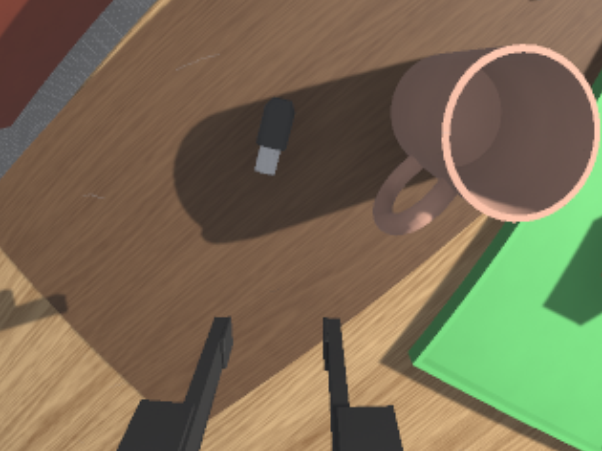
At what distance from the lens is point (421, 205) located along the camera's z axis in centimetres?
21.3

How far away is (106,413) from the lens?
0.357 m

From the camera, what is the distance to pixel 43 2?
2.638 feet

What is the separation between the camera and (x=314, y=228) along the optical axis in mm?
314

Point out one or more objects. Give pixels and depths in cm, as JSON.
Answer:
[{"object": "plug", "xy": [274, 134], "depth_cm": 28.4}, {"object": "mug", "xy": [495, 134], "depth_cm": 29.4}, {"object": "tray", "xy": [553, 281], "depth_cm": 32.3}]

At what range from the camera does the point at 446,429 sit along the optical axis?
0.362m
